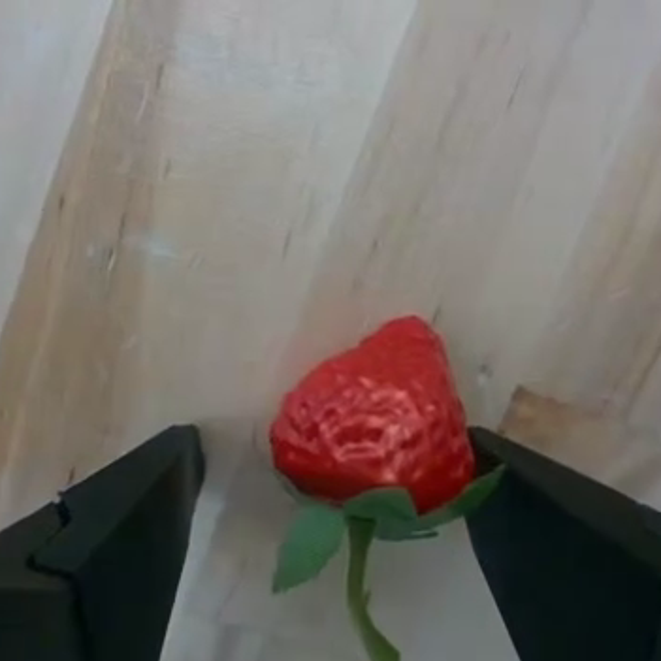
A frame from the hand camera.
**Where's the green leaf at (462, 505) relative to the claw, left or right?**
Right

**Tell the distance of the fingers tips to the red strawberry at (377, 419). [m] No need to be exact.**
About 0.02m

